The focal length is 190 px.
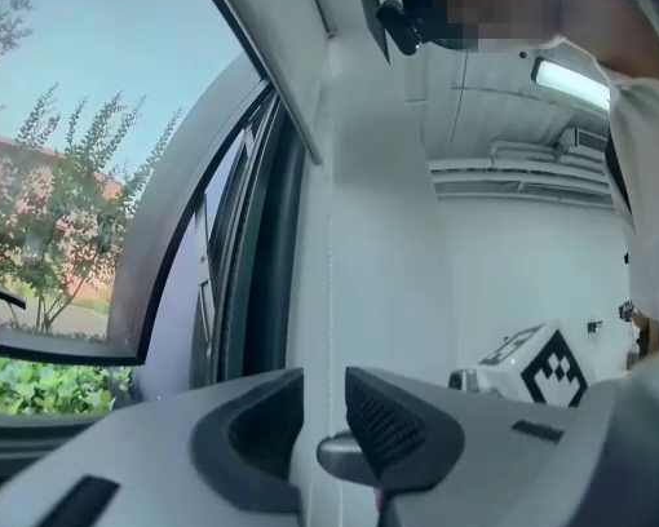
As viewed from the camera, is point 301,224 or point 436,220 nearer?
point 436,220

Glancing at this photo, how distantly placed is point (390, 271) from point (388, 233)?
5.9 cm

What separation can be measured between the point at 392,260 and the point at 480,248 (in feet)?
6.37

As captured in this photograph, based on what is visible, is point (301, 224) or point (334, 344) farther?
point (301, 224)

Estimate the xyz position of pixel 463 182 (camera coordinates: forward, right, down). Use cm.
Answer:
(171.3, 136.7, -83.9)

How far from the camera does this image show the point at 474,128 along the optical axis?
1.33 meters

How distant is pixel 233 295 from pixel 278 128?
33.6 cm

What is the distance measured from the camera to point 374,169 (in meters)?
0.32

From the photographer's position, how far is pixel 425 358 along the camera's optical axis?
0.692ft

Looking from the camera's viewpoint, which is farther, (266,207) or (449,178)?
(449,178)

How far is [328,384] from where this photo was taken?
234mm

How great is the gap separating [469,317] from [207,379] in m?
1.84

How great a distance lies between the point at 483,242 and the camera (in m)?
1.64

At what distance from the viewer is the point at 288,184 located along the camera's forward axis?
32.0 cm

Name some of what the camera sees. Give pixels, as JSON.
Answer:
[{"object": "thin white strand", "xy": [331, 293]}]

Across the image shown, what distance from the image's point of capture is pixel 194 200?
1.070ft

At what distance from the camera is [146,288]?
0.882ft

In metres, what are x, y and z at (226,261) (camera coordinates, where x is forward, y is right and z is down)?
(0.242, -0.137, -0.004)
